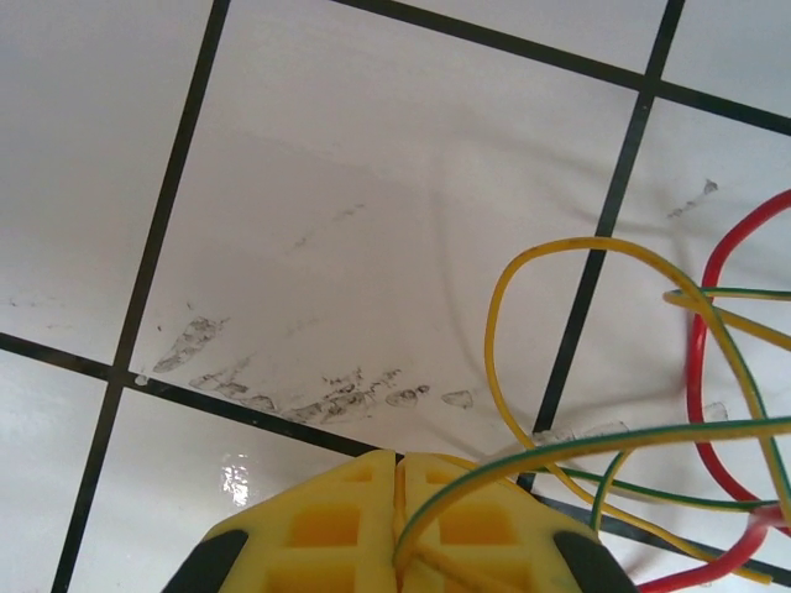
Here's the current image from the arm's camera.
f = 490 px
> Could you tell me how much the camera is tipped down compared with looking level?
about 88 deg
